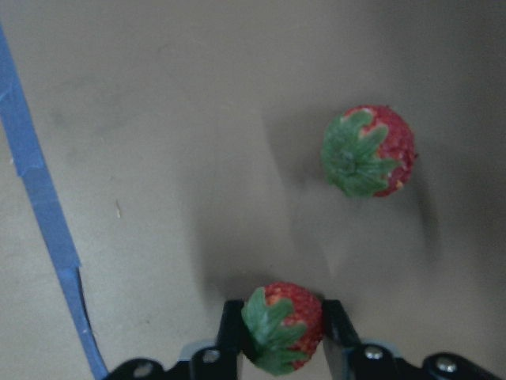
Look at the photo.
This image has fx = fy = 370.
Prompt: Estimate the strawberry at <368, 150>'s real width, not how big it looks in the image. In m, please. No need to be exact.
Response: 0.03 metres

